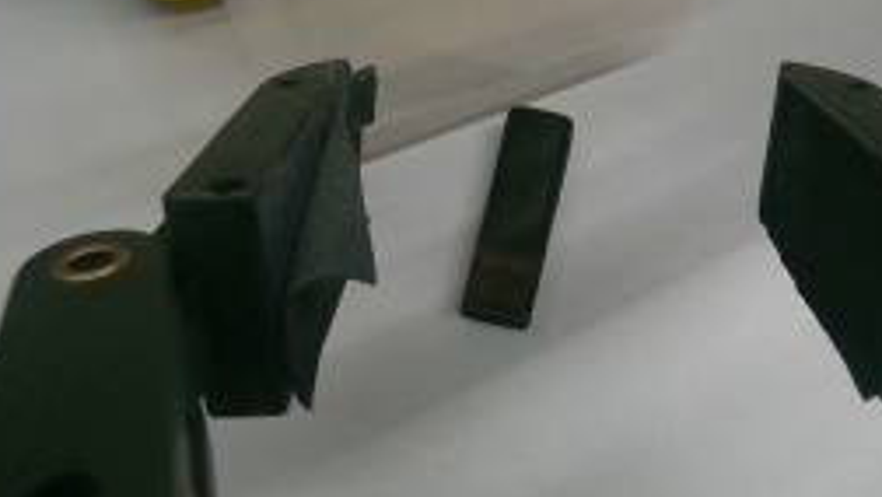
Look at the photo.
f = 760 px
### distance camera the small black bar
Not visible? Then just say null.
18.5 cm.

